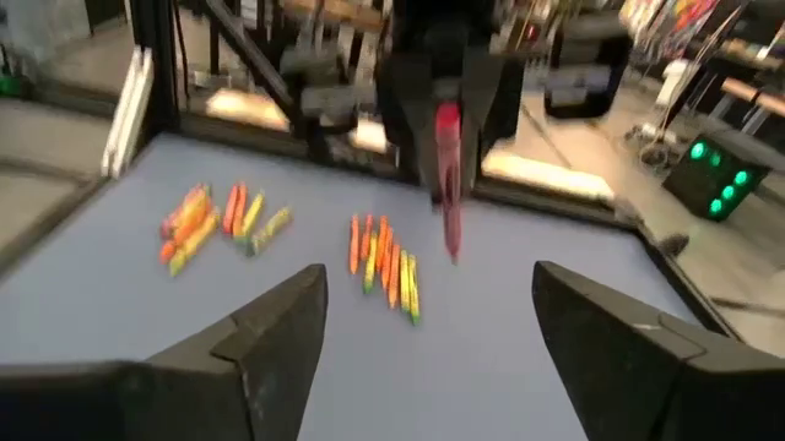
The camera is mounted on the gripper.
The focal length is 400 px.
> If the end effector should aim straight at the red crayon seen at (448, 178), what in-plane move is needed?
Right 13 mm, up 13 mm
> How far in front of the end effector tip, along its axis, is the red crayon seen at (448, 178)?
65 mm
